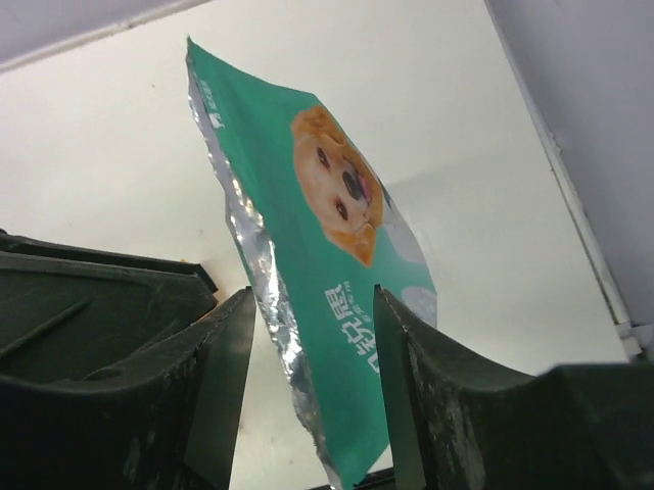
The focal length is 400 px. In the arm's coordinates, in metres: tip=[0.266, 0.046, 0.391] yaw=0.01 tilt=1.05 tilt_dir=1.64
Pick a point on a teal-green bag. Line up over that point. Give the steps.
Teal-green bag: pixel (321, 234)
Spot straight below the gripper: (330, 304)
Error right in the picture ≈ -0.007 m
Error up in the picture ≈ 0.041 m
Picture right, in the arm's axes = (cos(yaw), sin(yaw)) = (cos(0.01), sin(0.01)) = (1.000, 0.010)
Picture up, in the arm's axes = (-sin(yaw), cos(yaw)) = (-0.010, 1.000)
Move = error right × picture right + error up × picture up = -0.007 × (1.000, 0.010) + 0.041 × (-0.010, 1.000) = (-0.007, 0.041) m
New position = tip + move = (0.266, 0.046) + (-0.007, 0.041) = (0.259, 0.087) m
Distance to move = √((-0.007)² + 0.041²) = 0.042 m
Lined up to begin with (within 0.02 m)? 0.042 ≥ 0.02, so no
